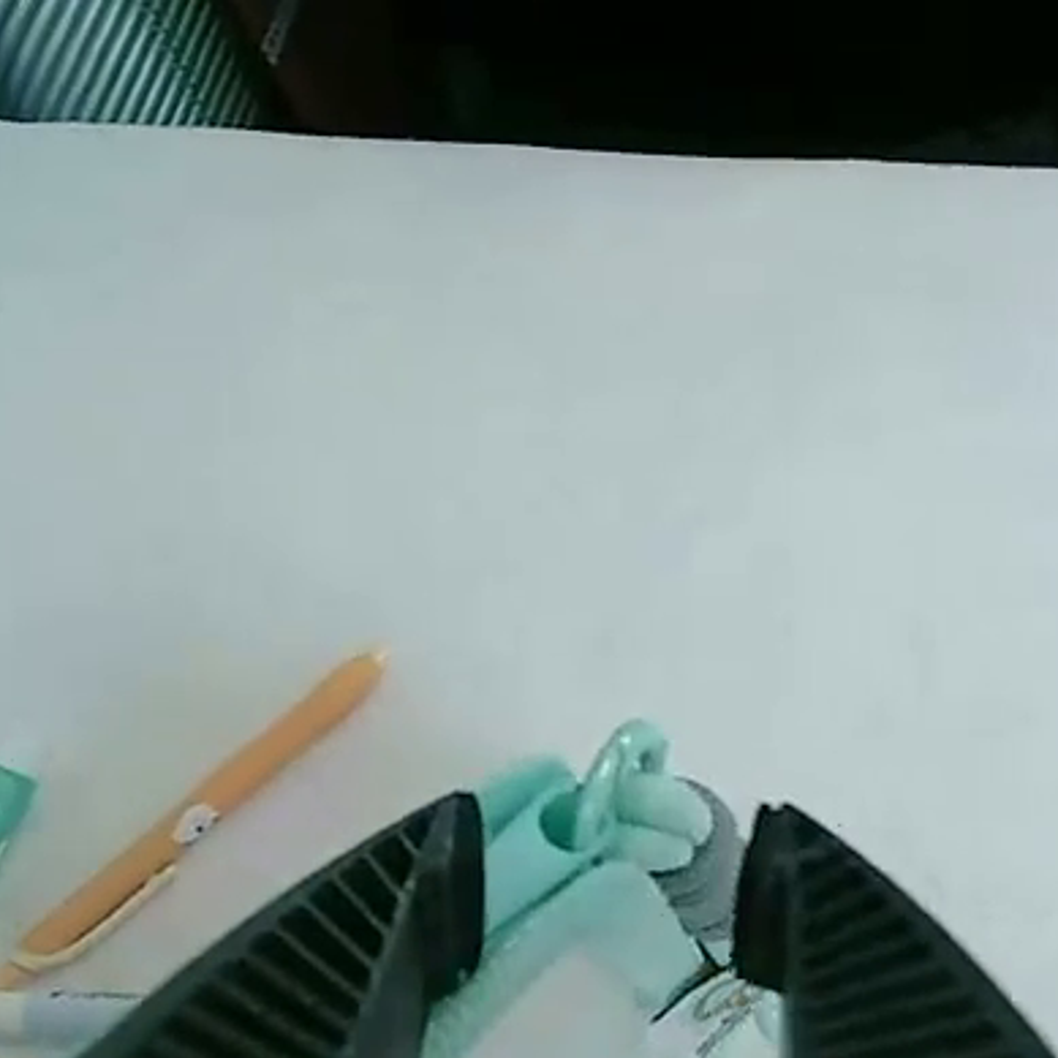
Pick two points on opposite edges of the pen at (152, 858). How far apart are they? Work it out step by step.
Actual span ≈ 14.0 cm
Endpoints: (3, 989), (384, 657)
Apparent span = √((384 − 3)² + (989 − 657)²) = 505 px
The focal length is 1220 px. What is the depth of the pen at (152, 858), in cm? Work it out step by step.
Distance from the camera = focal length × actual span ÷ apparent span = 1220 × 14.0 ÷ 505 = 33.8 cm
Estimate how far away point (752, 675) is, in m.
0.355
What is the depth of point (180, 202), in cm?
44.8
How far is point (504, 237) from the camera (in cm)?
42.5
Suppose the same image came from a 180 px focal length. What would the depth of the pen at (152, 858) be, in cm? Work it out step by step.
Distance from the camera = focal length × actual span ÷ apparent span = 180 × 14.0 ÷ 505 = 5.0 cm
